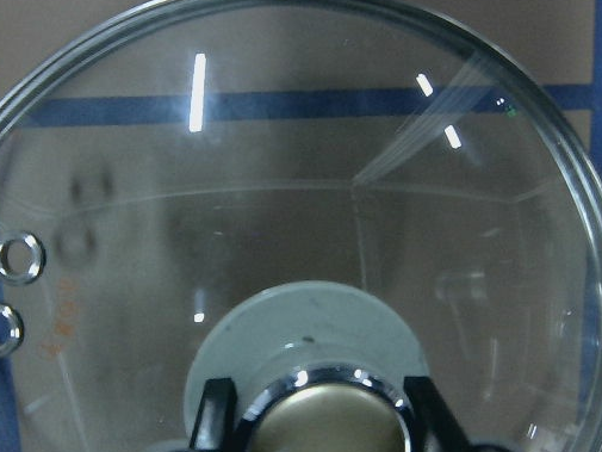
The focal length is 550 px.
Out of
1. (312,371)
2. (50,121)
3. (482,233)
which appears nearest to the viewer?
(312,371)

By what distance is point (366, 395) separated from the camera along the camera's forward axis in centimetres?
12.8

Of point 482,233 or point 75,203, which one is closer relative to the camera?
point 75,203

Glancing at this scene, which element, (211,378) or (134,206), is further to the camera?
(134,206)

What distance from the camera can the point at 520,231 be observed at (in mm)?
222

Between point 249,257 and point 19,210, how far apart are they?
0.086 meters

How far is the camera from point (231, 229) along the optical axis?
20.9 centimetres

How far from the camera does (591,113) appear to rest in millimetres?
221

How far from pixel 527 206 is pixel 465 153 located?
0.033 meters

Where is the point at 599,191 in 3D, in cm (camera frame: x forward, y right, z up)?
(19.8, 10.5, 1.2)

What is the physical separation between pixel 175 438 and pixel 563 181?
177 millimetres

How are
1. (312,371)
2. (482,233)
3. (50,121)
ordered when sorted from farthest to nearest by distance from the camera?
(482,233) → (50,121) → (312,371)

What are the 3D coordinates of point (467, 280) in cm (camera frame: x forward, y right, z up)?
(22.4, 6.6, -2.2)

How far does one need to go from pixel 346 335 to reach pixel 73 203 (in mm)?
113

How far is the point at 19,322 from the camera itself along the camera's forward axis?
0.666ft

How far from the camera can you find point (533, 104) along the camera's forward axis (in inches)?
7.78

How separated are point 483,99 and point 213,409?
15.2 centimetres

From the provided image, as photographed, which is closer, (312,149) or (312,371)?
(312,371)

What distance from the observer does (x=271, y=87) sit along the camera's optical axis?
202 millimetres

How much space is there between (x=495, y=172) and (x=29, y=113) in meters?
0.175

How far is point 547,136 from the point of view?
7.84 inches

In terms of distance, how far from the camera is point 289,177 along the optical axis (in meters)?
0.208

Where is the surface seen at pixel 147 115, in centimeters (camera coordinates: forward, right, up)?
(19.7, -5.6, 4.0)
